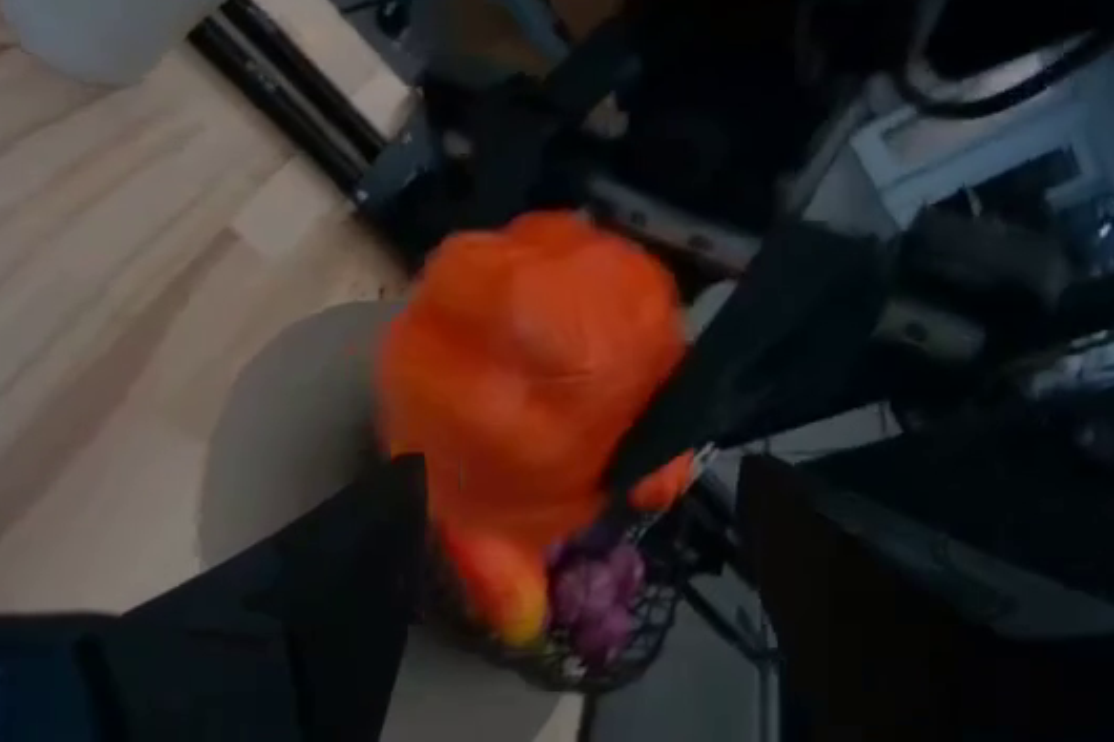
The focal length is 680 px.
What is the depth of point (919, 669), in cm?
6.6
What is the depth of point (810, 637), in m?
0.086
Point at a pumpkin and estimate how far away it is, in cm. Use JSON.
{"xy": [532, 345], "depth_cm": 13.1}
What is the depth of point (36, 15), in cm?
41.4
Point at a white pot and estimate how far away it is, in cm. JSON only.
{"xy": [101, 30], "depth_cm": 41.5}
